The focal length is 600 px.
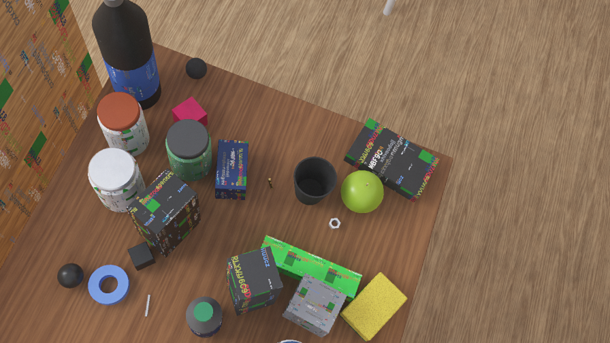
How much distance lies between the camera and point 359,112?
2088 mm

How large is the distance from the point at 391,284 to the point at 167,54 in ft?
2.086

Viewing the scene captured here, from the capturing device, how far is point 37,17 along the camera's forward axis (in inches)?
44.65

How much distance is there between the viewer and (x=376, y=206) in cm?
112.1

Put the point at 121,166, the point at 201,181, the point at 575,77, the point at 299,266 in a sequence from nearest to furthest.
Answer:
the point at 121,166
the point at 299,266
the point at 201,181
the point at 575,77

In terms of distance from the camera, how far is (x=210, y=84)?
1.216m

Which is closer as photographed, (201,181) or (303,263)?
(303,263)

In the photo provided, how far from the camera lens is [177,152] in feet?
3.369

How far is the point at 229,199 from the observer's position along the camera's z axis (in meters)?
1.135

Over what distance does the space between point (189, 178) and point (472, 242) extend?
45.92 inches

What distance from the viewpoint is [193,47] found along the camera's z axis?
209.5cm

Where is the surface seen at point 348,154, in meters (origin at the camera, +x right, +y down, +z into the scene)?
(0.083, -0.033, 1.160)

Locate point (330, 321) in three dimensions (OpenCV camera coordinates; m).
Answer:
(0.042, 0.249, 1.000)

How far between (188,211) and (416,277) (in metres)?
0.446

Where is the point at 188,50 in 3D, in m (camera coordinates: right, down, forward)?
(-0.402, -0.421, 2.089)

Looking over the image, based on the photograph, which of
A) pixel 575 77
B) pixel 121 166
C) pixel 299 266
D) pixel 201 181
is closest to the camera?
pixel 121 166

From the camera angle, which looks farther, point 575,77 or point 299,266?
point 575,77

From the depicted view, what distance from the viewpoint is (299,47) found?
214.9 centimetres

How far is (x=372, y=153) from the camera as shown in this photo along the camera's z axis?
3.829 ft

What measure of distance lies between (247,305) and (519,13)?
1.835 m

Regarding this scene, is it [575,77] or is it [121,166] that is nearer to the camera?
[121,166]

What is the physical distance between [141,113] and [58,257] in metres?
0.292

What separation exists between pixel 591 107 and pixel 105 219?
1.839 m
